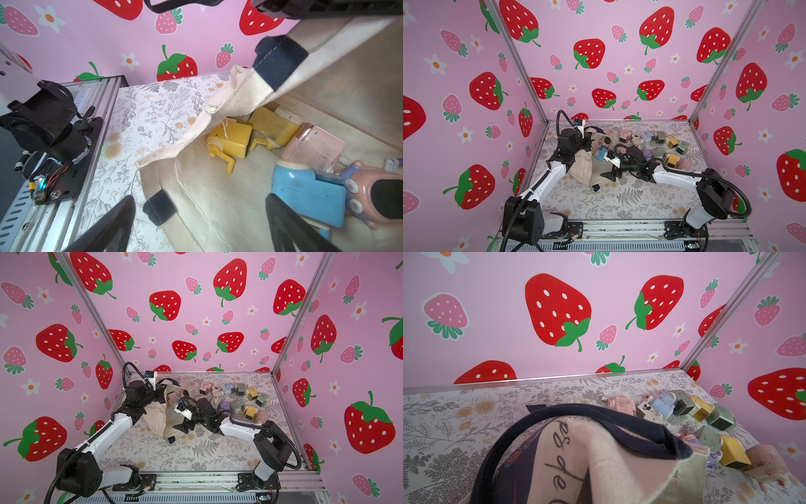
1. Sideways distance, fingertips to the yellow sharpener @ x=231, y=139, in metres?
Right: 0.062 m
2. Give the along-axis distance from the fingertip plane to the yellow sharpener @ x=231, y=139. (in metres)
0.174 m
